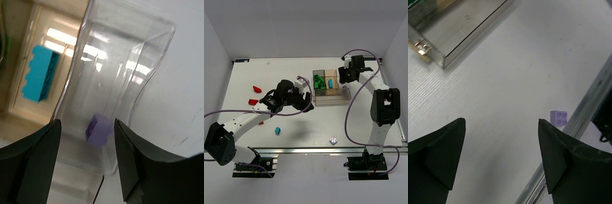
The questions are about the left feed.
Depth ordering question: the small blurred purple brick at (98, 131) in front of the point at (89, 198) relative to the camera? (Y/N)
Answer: Y
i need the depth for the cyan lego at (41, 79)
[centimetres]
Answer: Approx. 18.5 centimetres
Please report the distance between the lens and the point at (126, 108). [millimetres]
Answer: Approx. 227 millimetres
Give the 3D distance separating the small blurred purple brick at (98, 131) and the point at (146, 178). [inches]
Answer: Approx. 5.4 inches
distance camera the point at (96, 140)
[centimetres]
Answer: Approx. 19.9 centimetres
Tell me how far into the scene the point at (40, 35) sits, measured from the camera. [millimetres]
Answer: Approx. 209 millimetres
